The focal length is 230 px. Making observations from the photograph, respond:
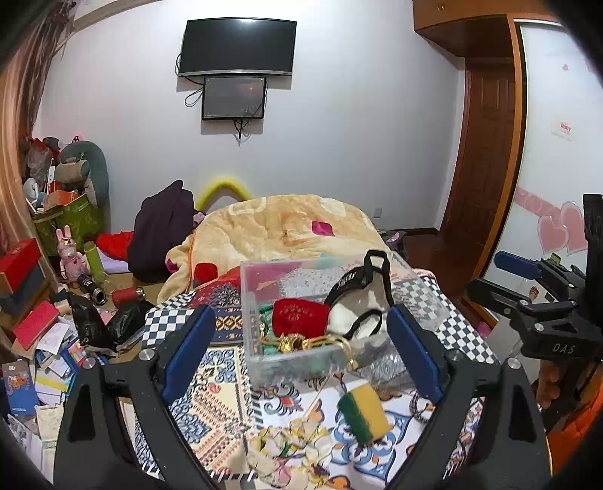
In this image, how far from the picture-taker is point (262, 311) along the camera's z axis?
0.32 meters

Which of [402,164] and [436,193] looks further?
[436,193]

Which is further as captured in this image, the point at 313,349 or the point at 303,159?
the point at 303,159

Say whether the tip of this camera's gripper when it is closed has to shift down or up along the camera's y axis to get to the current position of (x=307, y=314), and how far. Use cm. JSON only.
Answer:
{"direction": "down", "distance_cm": 5.1}

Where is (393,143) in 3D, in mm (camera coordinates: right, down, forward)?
(760, -824, 1691)

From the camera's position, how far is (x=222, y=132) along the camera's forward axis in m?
1.32

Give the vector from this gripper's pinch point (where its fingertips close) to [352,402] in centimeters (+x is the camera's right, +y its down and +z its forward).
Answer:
(5.1, 12.6, 5.9)

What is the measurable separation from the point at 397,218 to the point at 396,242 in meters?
0.59

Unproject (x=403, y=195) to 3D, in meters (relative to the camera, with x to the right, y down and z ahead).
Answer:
(0.935, -0.442, 1.971)

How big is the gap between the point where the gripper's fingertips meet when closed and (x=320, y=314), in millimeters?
156

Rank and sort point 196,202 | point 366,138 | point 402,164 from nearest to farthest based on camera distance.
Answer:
point 196,202, point 366,138, point 402,164

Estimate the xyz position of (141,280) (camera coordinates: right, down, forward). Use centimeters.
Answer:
(-61.9, 14.3, 73.5)

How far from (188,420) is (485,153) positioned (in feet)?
7.99

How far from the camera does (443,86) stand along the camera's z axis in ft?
4.98

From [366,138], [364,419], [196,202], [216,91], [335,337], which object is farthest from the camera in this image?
[366,138]

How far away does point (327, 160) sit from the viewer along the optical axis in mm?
1620

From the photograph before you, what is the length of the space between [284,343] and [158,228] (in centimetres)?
72.1

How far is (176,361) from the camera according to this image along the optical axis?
0.07 metres

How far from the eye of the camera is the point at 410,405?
0.677 feet

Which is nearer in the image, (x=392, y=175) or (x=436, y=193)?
(x=392, y=175)

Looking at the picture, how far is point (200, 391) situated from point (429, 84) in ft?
7.91

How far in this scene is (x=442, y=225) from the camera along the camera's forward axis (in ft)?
7.20

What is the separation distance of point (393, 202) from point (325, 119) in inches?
38.47

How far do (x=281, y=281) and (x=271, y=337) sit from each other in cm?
9.7

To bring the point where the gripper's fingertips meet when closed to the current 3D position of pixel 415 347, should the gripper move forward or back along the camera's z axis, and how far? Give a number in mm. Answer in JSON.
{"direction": "back", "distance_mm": 54}

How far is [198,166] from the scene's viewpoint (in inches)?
54.37

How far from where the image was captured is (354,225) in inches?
35.97
